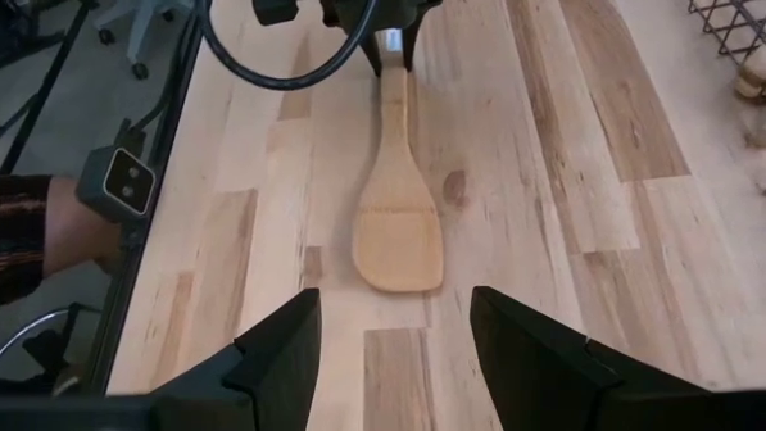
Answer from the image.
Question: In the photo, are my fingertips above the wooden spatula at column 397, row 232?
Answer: no

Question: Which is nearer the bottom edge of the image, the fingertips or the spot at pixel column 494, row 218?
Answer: the fingertips

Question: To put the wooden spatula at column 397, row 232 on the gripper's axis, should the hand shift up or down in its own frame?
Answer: down

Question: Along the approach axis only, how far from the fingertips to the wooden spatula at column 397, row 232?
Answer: 18.0 cm

